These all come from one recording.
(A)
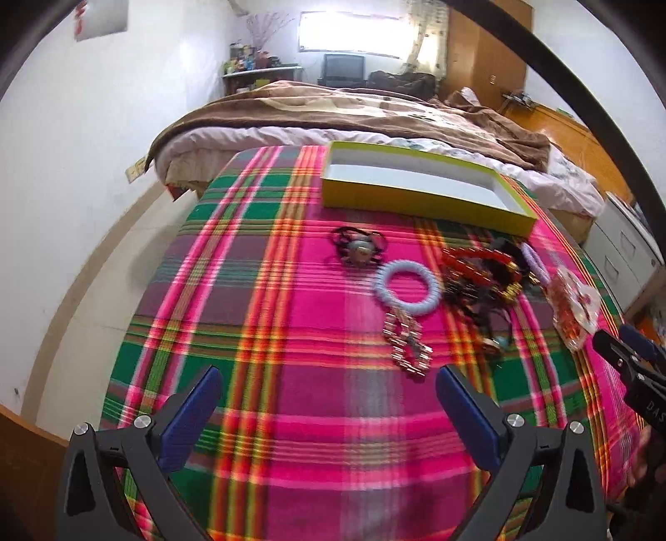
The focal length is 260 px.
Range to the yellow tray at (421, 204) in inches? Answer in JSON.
{"value_in": 9.8}
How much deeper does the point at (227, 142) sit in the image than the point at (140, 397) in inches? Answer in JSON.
{"value_in": 18.4}
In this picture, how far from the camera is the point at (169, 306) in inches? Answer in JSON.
{"value_in": 6.8}
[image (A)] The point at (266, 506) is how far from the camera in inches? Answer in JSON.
{"value_in": 3.7}
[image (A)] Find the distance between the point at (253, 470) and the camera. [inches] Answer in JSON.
{"value_in": 4.2}
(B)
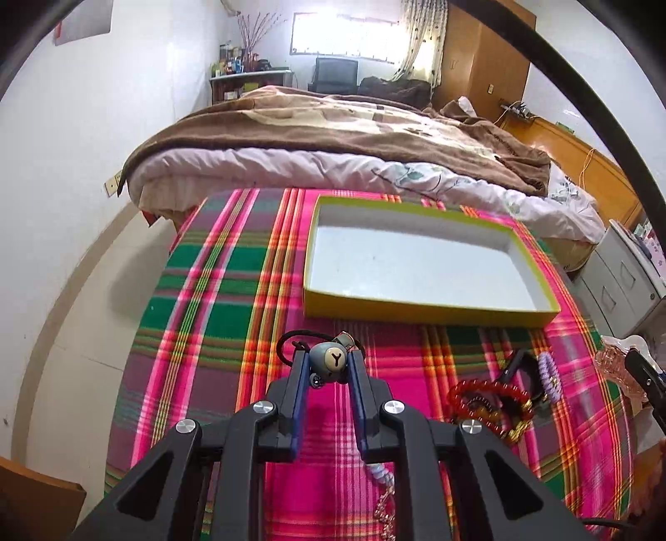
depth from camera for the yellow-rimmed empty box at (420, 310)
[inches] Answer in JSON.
{"value_in": 7.6}
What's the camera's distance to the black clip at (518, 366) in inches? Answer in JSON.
{"value_in": 6.8}
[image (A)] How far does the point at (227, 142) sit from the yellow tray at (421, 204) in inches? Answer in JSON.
{"value_in": 24.0}
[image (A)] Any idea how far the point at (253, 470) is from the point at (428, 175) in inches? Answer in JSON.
{"value_in": 16.0}
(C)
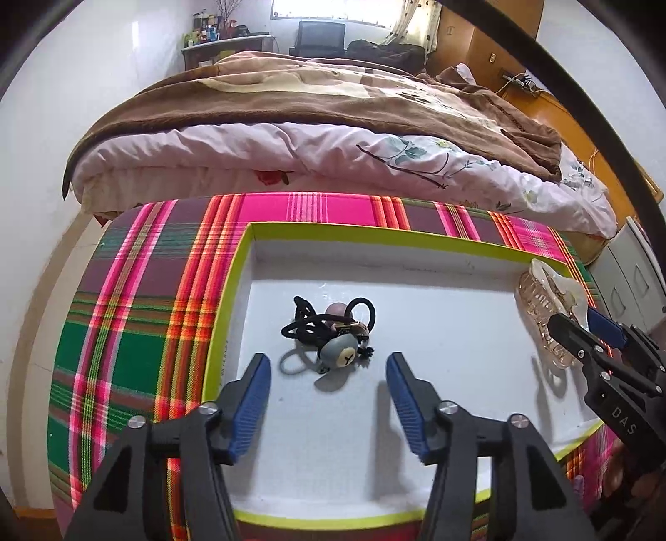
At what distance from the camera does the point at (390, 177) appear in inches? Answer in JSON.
{"value_in": 16.9}
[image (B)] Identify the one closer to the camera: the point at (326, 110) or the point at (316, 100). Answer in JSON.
{"value": "point at (326, 110)"}
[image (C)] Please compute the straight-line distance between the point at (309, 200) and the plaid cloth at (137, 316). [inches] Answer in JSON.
{"value_in": 6.4}
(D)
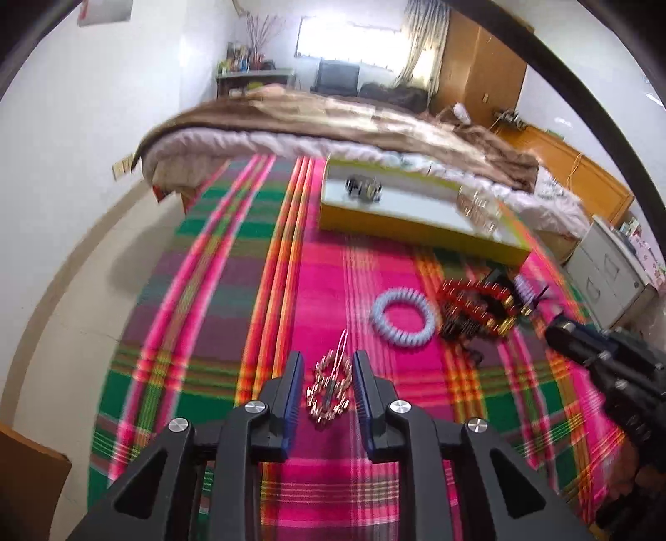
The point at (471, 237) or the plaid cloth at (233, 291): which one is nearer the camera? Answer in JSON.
{"value": "plaid cloth at (233, 291)"}
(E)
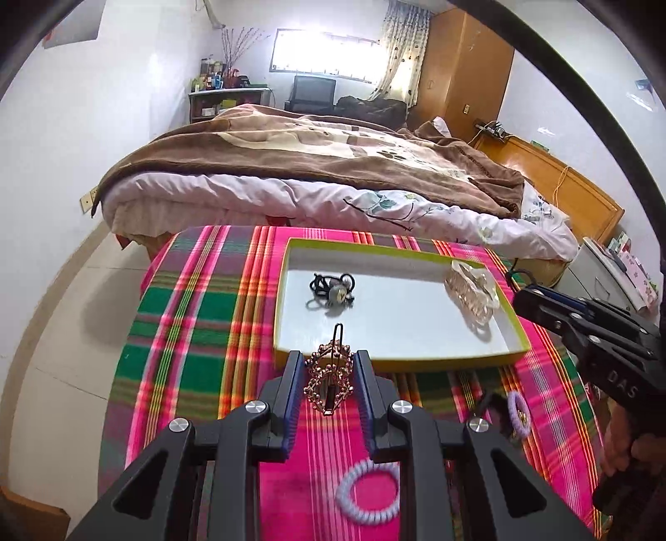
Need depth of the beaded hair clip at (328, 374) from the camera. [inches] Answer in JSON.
{"value_in": 4.8}
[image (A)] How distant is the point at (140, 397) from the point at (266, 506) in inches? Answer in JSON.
{"value_in": 4.1}
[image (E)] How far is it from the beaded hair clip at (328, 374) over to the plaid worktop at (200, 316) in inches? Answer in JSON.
{"value_in": 6.6}
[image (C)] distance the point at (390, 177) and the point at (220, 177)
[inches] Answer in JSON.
{"value_in": 12.7}
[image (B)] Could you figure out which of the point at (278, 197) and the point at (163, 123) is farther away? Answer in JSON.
{"value": "point at (163, 123)"}
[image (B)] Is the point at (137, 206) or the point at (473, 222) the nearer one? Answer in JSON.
{"value": "point at (473, 222)"}
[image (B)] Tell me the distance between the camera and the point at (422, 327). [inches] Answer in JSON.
{"value_in": 8.4}
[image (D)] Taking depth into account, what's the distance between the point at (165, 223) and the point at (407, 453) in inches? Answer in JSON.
{"value_in": 53.2}
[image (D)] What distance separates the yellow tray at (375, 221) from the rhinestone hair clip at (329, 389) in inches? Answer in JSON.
{"value_in": 6.6}
